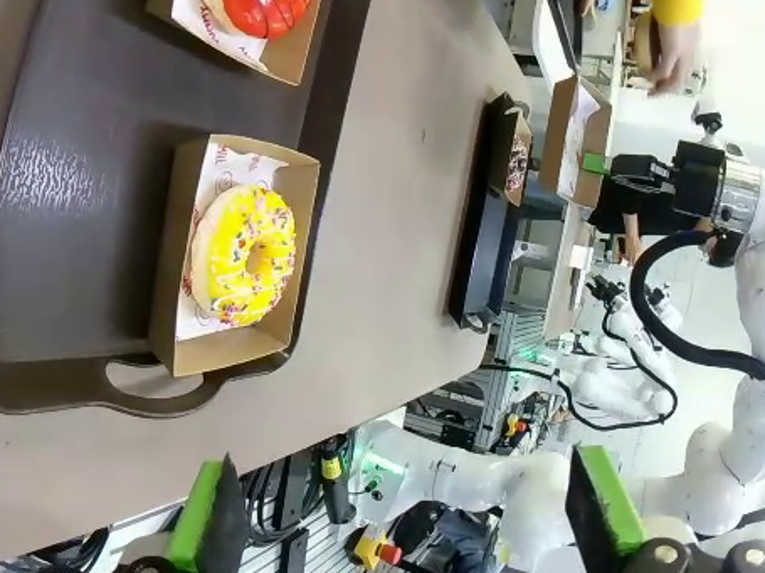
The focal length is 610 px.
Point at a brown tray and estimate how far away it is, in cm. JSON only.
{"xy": [116, 84], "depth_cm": 29.2}
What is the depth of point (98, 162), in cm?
29.3
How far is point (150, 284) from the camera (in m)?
0.348
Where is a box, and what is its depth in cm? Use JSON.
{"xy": [236, 345], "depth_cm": 40.3}
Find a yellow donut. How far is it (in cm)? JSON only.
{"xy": [242, 239], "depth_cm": 37.1}
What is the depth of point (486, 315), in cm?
112.9
